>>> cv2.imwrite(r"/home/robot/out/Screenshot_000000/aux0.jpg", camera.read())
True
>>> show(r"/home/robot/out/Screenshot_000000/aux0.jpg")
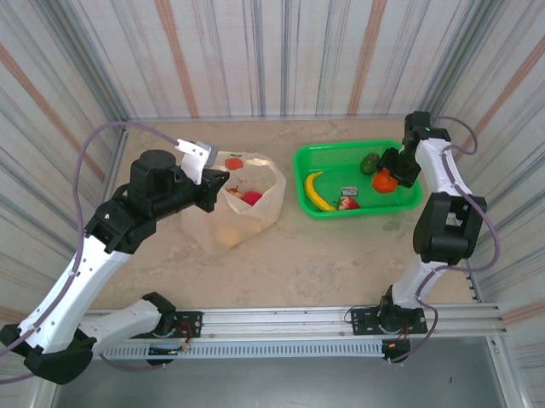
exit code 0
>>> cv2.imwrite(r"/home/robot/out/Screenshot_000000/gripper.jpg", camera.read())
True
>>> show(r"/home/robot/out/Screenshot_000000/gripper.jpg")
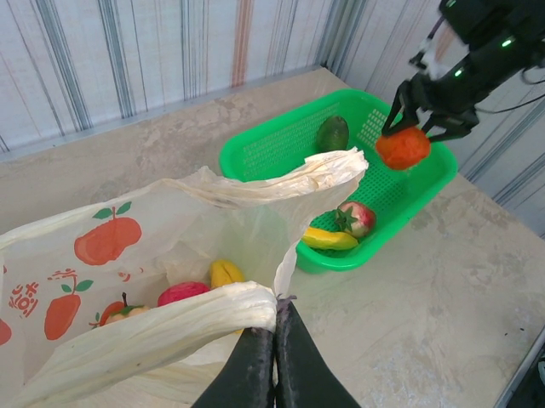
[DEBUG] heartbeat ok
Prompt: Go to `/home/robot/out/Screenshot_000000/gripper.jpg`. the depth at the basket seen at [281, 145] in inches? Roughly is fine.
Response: 23

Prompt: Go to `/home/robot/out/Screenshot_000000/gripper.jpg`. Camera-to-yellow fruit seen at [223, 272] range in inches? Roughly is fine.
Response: 17

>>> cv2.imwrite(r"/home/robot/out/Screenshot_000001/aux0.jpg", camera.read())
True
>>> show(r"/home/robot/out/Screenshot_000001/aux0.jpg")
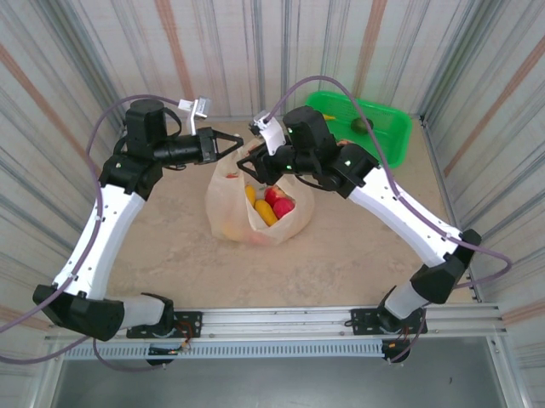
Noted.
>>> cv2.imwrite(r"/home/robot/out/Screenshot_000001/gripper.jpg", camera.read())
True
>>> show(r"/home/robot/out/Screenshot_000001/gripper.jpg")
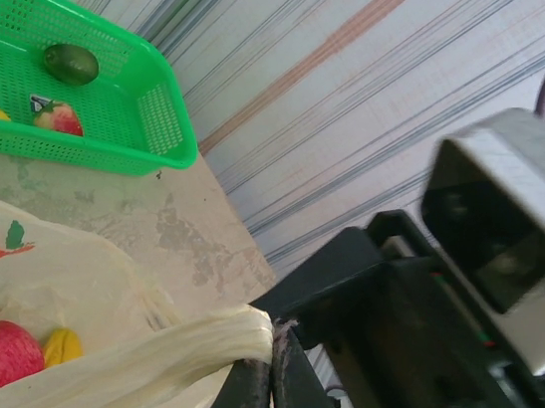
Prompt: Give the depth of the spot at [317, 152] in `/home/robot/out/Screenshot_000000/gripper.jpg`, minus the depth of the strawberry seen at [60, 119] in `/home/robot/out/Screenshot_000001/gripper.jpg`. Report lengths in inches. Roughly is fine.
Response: 6

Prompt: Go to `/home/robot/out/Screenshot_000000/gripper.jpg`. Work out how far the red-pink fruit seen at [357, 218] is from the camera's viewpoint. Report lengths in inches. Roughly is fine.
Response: 20

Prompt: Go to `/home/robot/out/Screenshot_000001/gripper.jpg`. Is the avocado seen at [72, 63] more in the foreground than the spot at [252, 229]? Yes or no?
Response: Yes

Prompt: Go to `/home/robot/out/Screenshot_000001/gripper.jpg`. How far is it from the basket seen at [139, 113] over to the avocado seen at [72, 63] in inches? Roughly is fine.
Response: 6

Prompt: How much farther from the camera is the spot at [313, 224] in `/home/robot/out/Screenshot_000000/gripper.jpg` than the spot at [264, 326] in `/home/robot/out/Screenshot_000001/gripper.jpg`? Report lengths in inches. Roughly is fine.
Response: 18

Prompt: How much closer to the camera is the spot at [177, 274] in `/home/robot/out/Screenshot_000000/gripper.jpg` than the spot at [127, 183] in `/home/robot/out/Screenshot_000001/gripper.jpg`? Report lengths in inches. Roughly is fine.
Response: 8

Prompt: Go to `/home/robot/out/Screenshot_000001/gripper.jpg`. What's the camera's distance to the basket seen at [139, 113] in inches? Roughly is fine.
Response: 28

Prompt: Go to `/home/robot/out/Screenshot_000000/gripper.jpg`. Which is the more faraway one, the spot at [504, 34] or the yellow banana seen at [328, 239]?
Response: yellow banana seen at [328, 239]

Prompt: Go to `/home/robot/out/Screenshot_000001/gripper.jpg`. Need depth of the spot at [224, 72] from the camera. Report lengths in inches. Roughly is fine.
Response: 33

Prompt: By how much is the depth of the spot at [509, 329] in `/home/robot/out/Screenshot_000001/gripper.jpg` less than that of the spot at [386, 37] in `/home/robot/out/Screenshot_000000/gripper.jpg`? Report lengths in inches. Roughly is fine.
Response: 26

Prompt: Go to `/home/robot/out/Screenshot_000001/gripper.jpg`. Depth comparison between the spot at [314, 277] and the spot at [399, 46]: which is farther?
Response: spot at [399, 46]

